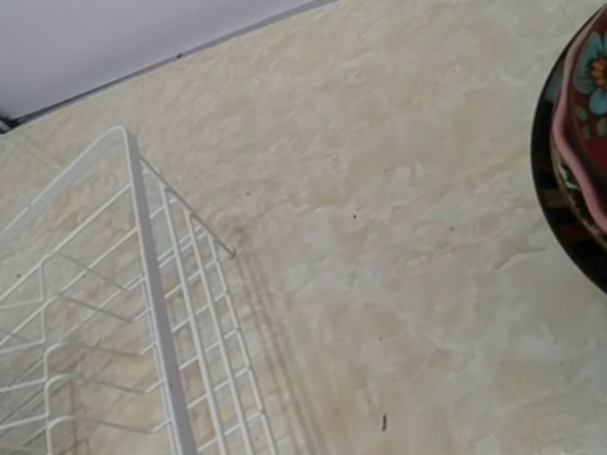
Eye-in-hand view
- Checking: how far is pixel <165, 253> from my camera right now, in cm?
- 50.2 centimetres
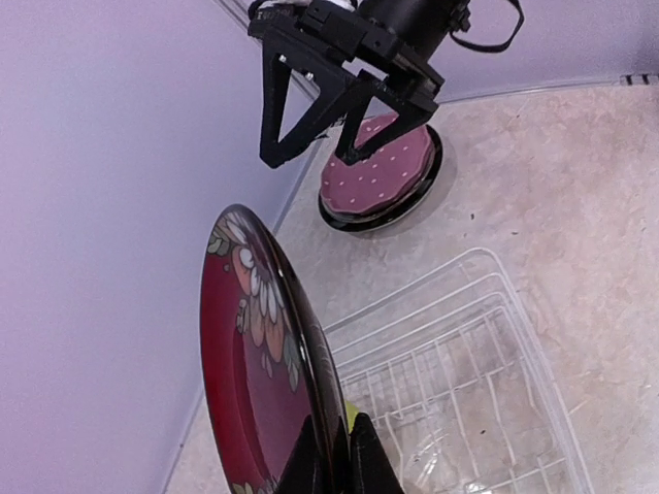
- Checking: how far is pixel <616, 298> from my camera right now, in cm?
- 28.9 centimetres
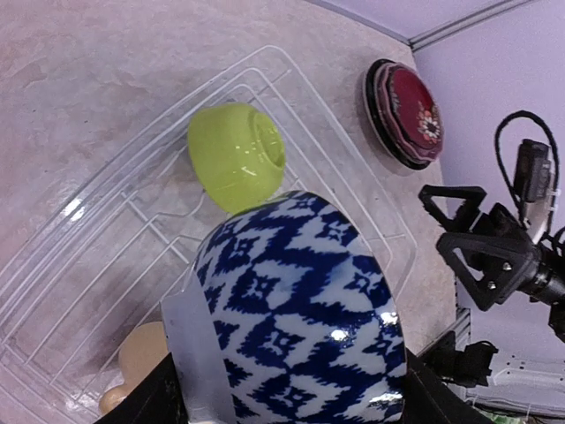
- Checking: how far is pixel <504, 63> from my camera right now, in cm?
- 54.8 centimetres
